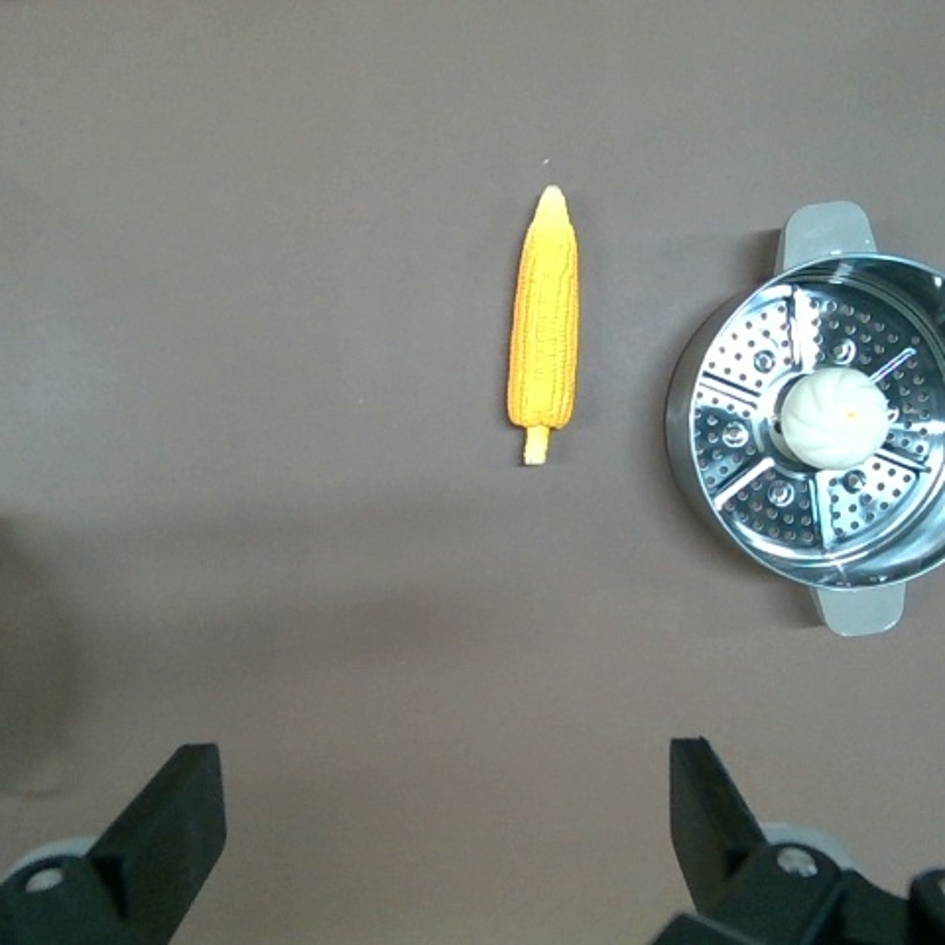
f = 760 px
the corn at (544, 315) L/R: right
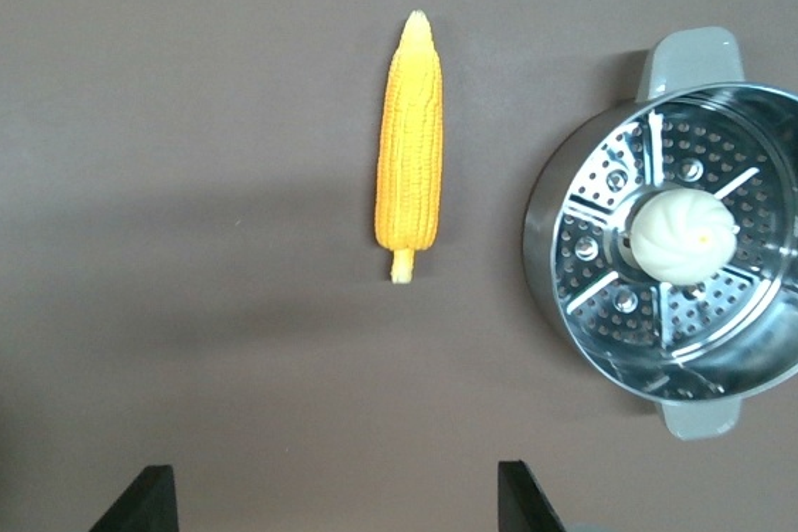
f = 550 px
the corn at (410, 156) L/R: right
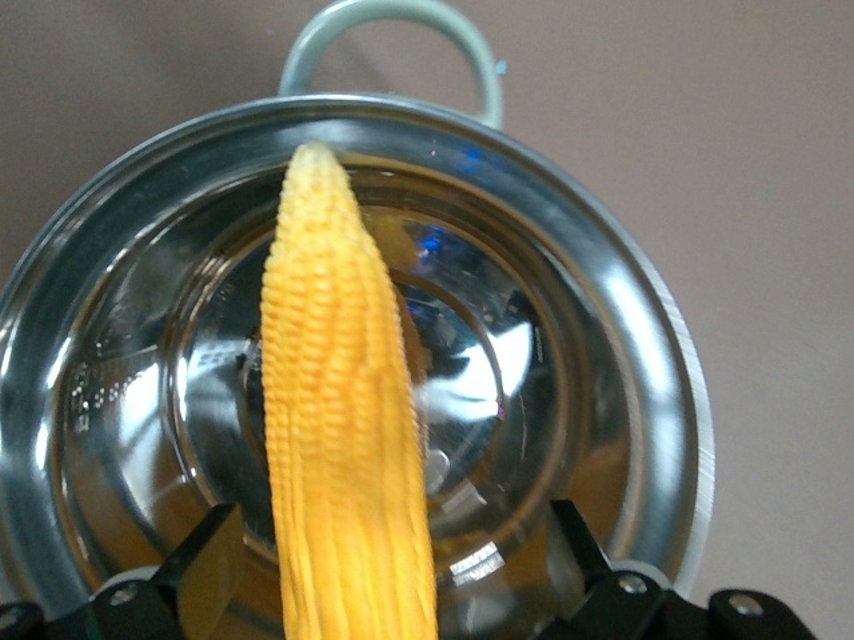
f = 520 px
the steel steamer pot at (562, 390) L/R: right
